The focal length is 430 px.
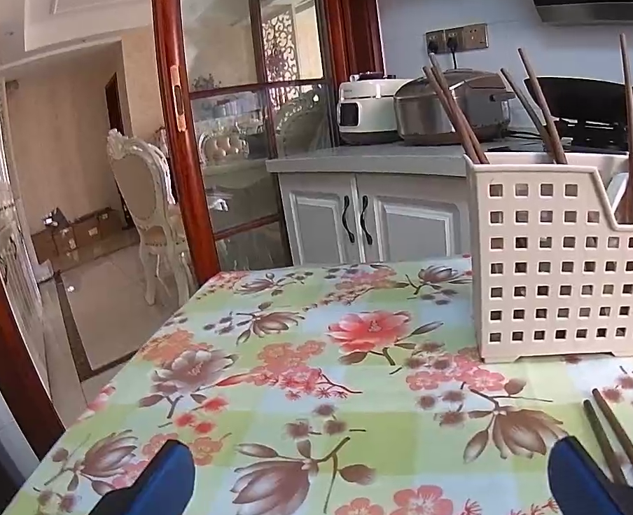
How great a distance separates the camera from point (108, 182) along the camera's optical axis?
5.422 metres

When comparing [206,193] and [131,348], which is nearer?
[206,193]

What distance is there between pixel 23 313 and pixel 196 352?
77.86 inches

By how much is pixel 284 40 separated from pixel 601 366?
1.611 metres

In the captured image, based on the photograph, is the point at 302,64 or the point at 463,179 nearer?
the point at 463,179

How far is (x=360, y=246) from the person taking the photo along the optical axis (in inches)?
46.10

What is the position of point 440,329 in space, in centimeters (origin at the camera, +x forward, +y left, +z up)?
(36.2, -10.7, -6.2)

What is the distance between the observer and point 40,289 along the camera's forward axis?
12.218ft

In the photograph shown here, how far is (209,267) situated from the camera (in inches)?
56.97

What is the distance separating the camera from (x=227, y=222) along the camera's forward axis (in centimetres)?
151.4

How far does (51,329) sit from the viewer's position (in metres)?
2.614

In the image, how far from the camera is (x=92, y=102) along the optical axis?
16.469 feet

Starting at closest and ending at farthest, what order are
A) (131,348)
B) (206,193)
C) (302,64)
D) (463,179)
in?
(463,179), (206,193), (302,64), (131,348)

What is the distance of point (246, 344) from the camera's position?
15.57 inches

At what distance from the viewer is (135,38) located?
166.18 inches

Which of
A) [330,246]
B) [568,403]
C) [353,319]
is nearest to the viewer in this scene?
[568,403]

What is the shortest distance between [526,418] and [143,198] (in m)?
2.406

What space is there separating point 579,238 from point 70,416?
1946 mm

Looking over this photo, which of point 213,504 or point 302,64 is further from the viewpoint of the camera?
point 302,64

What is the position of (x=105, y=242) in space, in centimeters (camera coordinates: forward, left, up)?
(492.6, 262.1, 26.7)

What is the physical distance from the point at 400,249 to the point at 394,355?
2.426 ft

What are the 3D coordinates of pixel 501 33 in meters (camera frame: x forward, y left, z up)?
(1.186, -0.566, 0.757)

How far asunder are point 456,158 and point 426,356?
594 mm
